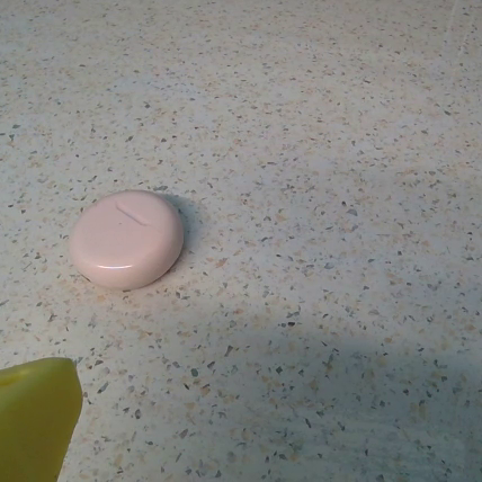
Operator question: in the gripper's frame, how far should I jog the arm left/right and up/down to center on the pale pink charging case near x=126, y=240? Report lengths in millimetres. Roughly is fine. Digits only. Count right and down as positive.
-71, 20
